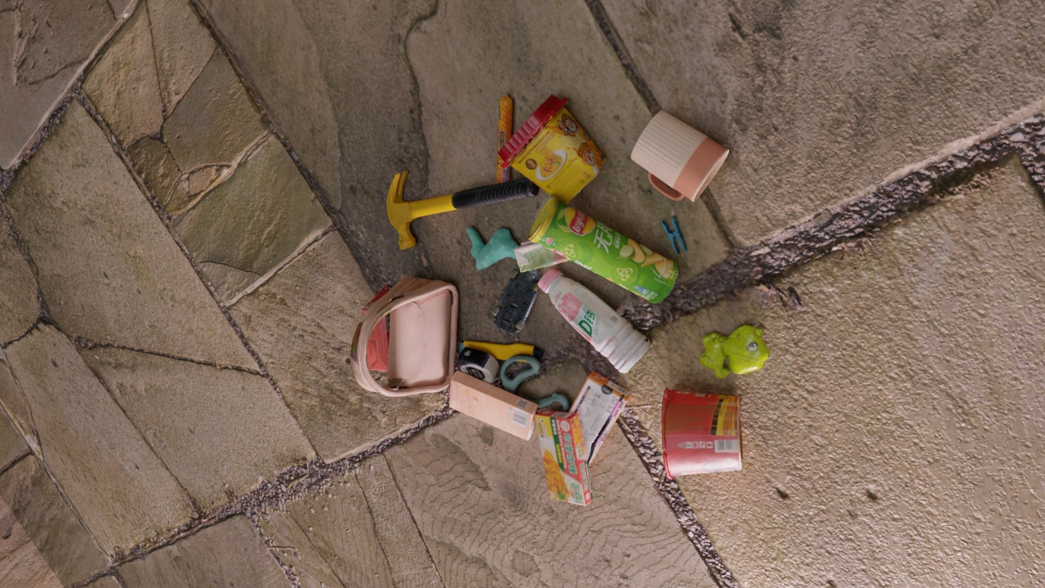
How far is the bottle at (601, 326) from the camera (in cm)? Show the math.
Endpoints: (545, 271), (638, 361)
True span ≈ 20.1 cm
Span in pixels = √((638 − 545)² + (361 − 271)²) = 129 px
Focal length ≈ 750 px
Depth = focal length × true span ÷ span in pixels = 750 × 20.1 ÷ 129 = 116.9 cm
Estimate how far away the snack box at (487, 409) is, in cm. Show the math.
Endpoints: (449, 387), (534, 423)
True span ≈ 16.1 cm
Span in pixels = √((534 − 449)² + (423 − 387)²) = 92 px
Depth = focal length × true span ÷ span in pixels = 750 × 16.1 ÷ 92 = 131.3 cm
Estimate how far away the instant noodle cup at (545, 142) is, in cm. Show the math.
Endpoints: (566, 99), (499, 166)
True span ≈ 13.7 cm
Span in pixels = √((566 − 499)² + (166 − 99)²) = 95 px
Depth = focal length × true span ÷ span in pixels = 750 × 13.7 ÷ 95 = 108.2 cm
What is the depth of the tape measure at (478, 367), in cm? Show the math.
Endpoints: (458, 355), (498, 372)
True span ≈ 7.6 cm
Span in pixels = √((498 − 458)² + (372 − 355)²) = 43 px
Depth = focal length × true span ÷ span in pixels = 750 × 7.6 ÷ 43 = 132.6 cm
